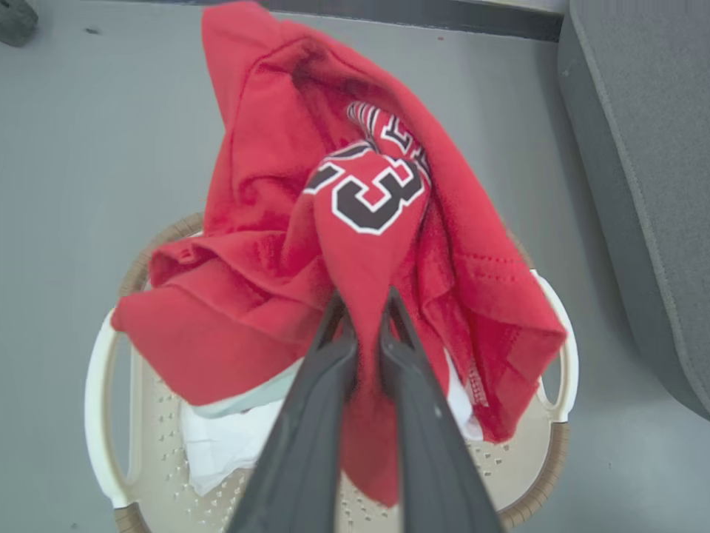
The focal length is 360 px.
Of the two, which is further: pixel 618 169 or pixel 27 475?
pixel 618 169

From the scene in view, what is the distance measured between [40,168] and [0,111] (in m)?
0.08

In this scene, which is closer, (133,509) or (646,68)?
(133,509)

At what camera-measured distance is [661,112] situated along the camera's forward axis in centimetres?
32.2

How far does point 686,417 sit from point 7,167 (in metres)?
0.83

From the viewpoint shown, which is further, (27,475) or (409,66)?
(409,66)

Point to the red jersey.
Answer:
(364, 243)

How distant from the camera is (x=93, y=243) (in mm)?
344

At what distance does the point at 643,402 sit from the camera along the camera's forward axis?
42.1cm

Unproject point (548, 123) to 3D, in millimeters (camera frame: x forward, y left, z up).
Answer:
(507, -279, 207)

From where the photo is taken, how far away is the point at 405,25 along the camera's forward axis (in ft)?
1.64

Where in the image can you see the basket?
(105, 414)

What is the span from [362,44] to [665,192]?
390mm

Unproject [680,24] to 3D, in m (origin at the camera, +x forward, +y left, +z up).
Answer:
(0.301, -0.294, 0.220)

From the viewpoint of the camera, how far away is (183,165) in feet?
1.25

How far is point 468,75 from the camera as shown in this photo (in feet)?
1.64

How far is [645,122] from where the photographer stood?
1.102 feet

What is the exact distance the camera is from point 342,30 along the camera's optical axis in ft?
1.54

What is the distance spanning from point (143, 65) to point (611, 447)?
0.70m
